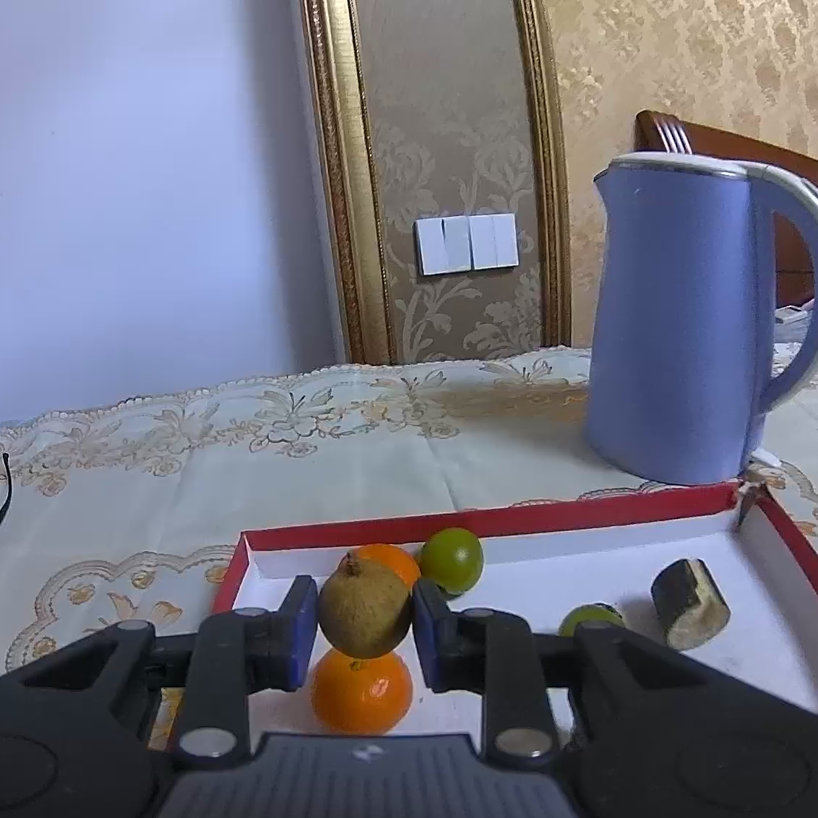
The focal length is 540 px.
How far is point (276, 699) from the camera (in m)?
0.236
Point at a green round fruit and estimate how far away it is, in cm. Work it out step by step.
Position in the image: (453, 561)
Edge pixels: (428, 539), (478, 581)
Span in pixels = √((478 - 428)² + (581 - 539)²) = 65 px
True span ≈ 3.5 cm
Distance = focal length · true span / span in pixels = 540 · 3.5 / 65 = 29.1 cm
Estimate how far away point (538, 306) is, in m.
0.881
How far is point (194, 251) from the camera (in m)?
0.797
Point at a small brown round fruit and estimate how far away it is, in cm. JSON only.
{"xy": [365, 611], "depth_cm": 13.3}
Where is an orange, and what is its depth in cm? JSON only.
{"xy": [361, 691], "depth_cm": 20.0}
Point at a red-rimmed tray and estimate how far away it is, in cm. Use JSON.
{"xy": [816, 571], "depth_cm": 20.9}
